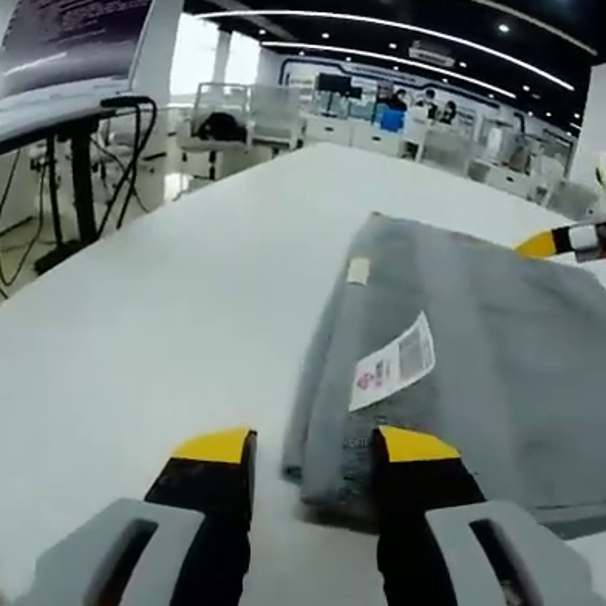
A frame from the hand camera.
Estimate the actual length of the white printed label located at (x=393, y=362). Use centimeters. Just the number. 4.7
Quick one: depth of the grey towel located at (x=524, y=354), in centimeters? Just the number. 20.6
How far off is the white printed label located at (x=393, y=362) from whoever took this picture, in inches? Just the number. 5.7
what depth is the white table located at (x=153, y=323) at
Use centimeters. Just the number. 17.3
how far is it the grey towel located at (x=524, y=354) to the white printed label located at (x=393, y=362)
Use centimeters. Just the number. 13.0
